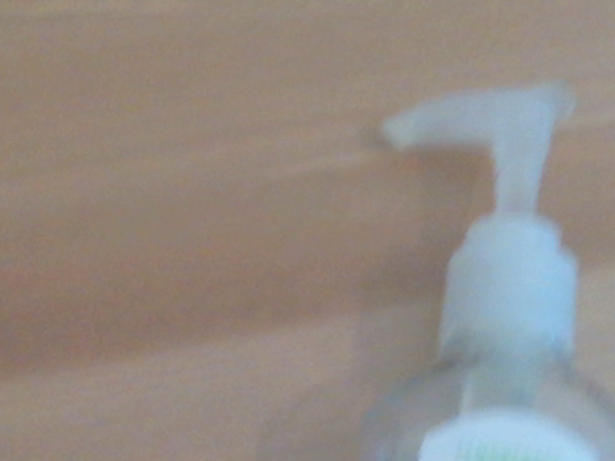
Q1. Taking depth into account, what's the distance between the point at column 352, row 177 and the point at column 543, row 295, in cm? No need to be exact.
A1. Straight line: 6 centimeters.

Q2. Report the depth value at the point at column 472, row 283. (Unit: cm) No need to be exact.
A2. 26 centimeters from the camera.

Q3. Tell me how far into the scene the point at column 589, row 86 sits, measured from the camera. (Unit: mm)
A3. Close to 302 millimeters.

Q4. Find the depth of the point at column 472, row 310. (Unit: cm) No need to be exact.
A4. Approximately 25 centimeters.

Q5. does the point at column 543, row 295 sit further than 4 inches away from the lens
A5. yep

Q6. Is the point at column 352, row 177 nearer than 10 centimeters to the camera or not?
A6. nope

